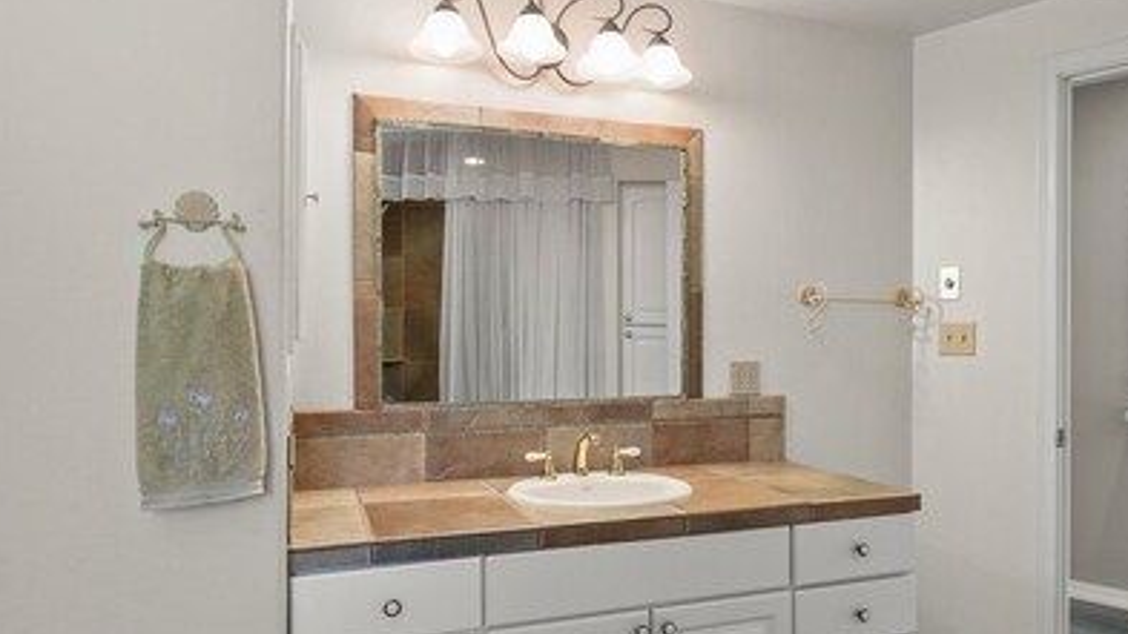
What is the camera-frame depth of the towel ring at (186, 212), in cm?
144.1
